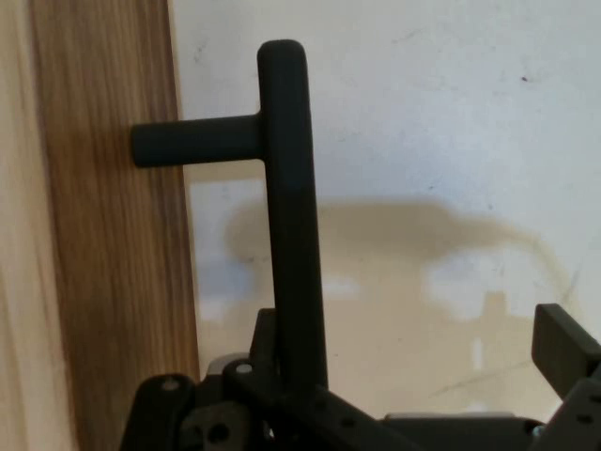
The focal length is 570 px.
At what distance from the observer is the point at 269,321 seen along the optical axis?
0.533 feet

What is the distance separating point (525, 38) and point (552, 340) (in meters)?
0.125

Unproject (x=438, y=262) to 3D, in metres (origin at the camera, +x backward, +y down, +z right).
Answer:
(-0.236, 0.016, 0.057)

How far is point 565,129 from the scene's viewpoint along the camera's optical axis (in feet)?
0.742

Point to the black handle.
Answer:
(286, 206)

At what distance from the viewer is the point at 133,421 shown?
10.8 cm

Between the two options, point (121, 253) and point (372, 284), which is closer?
point (121, 253)

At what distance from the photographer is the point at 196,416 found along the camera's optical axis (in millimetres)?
115

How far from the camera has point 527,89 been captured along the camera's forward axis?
22.6 centimetres

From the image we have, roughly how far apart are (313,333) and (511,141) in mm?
125

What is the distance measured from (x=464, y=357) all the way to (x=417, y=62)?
0.123 meters

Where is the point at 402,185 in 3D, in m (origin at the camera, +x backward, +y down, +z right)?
(-0.235, -0.016, 0.042)

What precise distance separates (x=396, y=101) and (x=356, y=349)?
0.346 feet

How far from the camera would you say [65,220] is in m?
0.140

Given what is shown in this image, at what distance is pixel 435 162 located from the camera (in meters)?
0.233

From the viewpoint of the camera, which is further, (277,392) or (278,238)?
(278,238)

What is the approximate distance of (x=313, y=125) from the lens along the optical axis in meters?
0.237

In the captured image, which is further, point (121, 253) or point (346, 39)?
point (346, 39)
